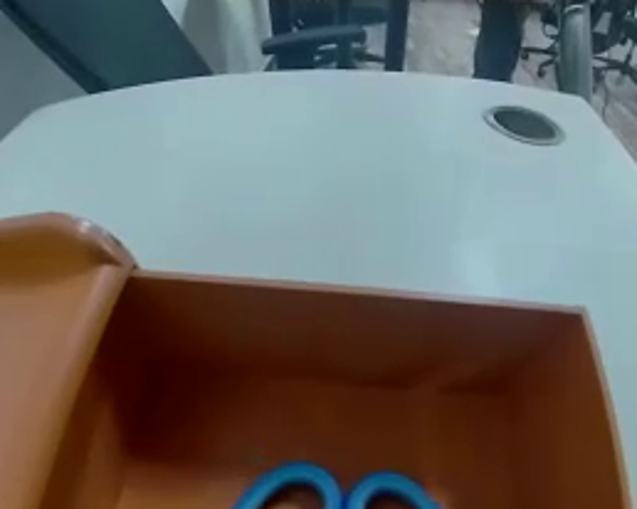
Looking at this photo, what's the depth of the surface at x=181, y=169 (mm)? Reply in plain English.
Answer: The camera is 251 mm from the surface at x=181, y=169.
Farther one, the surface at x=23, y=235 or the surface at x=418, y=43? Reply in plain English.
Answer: The farther one is the surface at x=418, y=43.
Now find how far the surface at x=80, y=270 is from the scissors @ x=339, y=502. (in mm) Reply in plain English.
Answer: Roughly 109 mm.
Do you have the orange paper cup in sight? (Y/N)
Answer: N.
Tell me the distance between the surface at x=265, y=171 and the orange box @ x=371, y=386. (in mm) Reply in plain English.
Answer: Around 156 mm.
